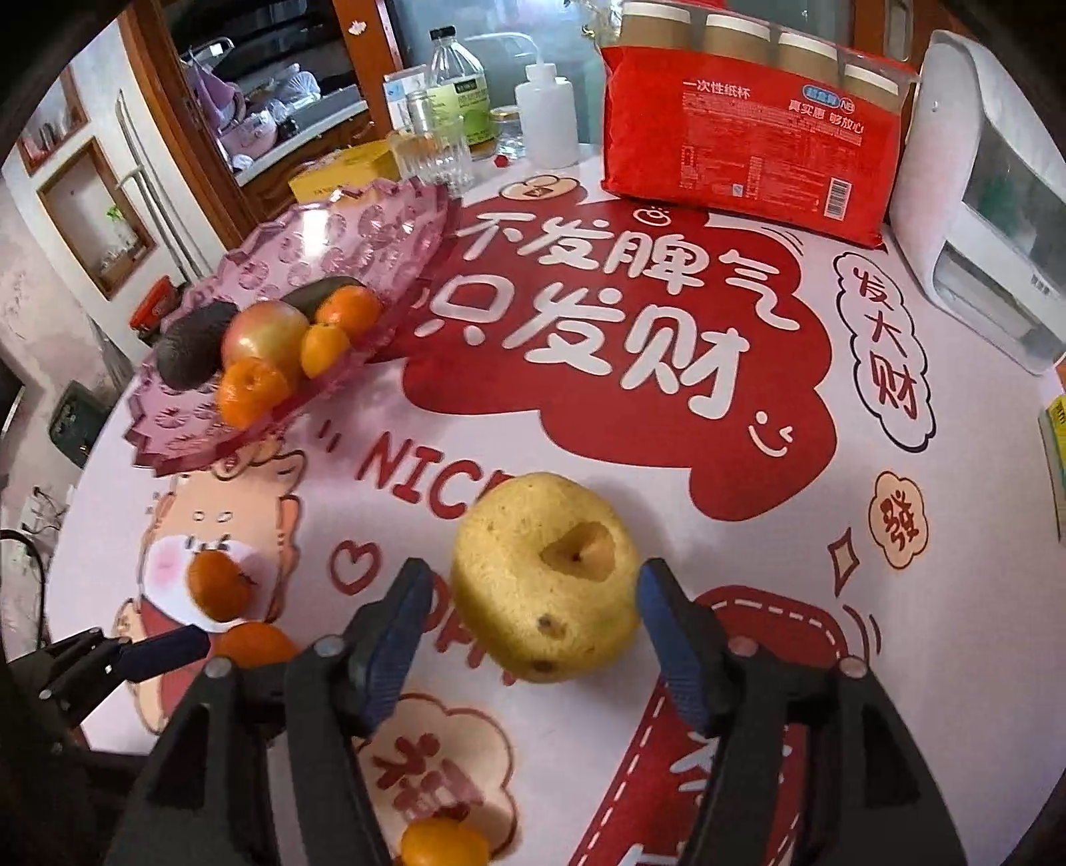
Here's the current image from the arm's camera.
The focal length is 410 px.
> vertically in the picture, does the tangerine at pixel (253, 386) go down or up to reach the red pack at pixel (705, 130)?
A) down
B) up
B
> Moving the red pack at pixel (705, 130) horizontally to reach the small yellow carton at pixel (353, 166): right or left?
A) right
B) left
B
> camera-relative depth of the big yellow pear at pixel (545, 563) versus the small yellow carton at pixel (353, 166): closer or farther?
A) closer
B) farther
A
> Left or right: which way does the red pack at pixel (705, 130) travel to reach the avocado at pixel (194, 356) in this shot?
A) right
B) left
B
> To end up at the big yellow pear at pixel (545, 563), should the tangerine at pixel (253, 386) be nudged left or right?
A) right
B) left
A
